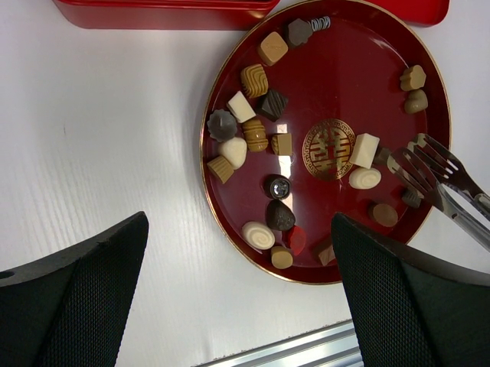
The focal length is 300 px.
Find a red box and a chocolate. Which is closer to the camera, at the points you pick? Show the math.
Red box: at (112, 14), depth ~ 23.2 cm
Chocolate: at (271, 107), depth ~ 29.8 cm
Compare the depths: 23.2 < 29.8
Answer: red box
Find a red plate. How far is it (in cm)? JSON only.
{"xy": [341, 76], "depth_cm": 33.1}
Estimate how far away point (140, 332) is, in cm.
31.4
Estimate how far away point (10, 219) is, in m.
0.264
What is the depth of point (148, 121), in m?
0.284
